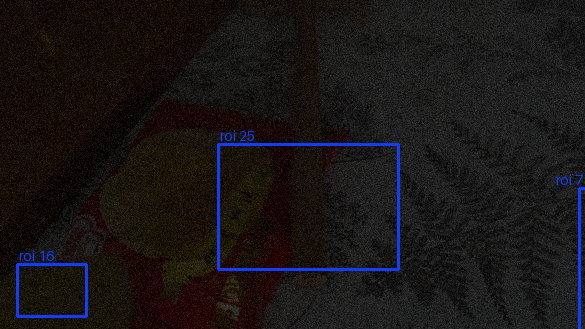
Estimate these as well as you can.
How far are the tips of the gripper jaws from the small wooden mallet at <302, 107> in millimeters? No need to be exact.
110
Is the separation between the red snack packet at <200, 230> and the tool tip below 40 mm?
no
